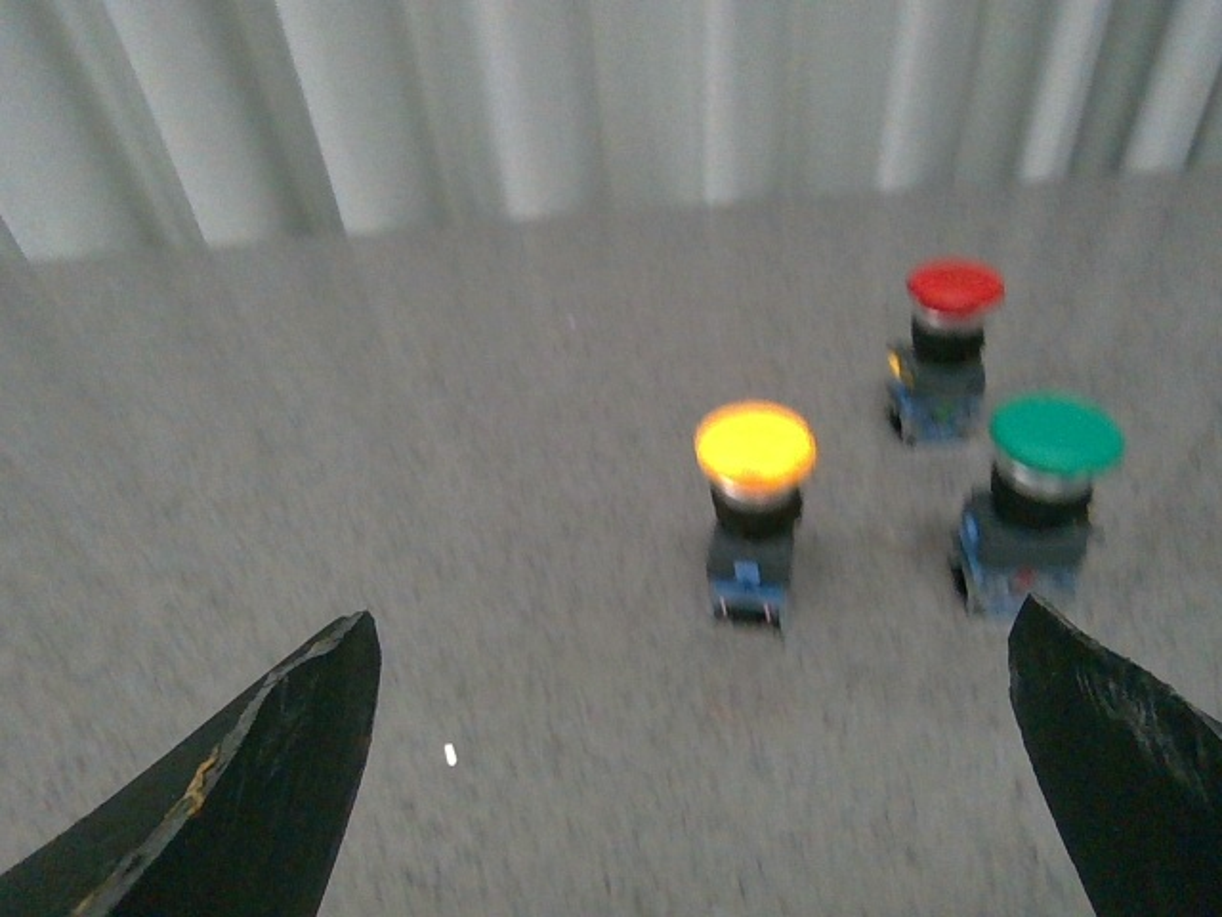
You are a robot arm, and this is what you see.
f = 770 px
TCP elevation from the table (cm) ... 14
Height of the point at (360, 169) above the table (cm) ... 5
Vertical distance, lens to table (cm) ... 22
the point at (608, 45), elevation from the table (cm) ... 12
